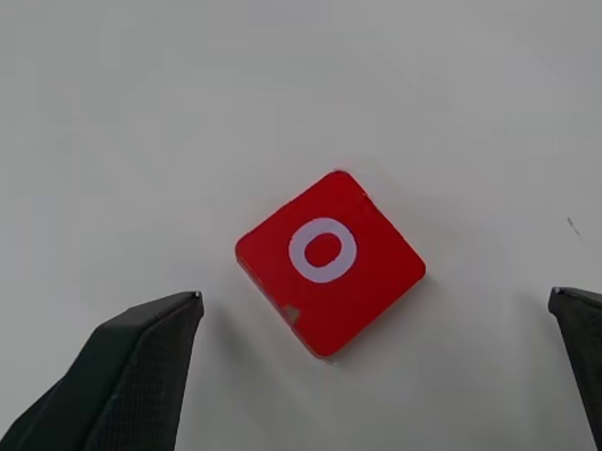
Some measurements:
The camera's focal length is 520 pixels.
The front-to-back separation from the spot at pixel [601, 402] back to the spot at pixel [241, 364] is 4 cm.
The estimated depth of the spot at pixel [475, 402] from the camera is 11 cm.
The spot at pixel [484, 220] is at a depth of 12 cm.
